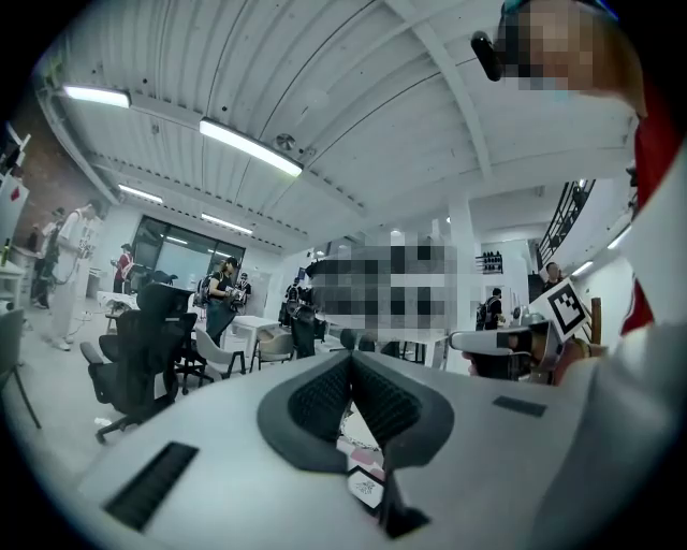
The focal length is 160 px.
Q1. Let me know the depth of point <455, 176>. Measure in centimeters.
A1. 166.2 centimeters

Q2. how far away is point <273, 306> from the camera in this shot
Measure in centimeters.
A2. 454.7 centimeters

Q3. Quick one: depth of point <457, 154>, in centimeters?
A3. 135.4 centimeters

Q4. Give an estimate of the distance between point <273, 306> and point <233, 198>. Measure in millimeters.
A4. 3125 millimeters

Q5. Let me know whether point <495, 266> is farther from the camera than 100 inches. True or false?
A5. true

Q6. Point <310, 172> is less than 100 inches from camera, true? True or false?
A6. true

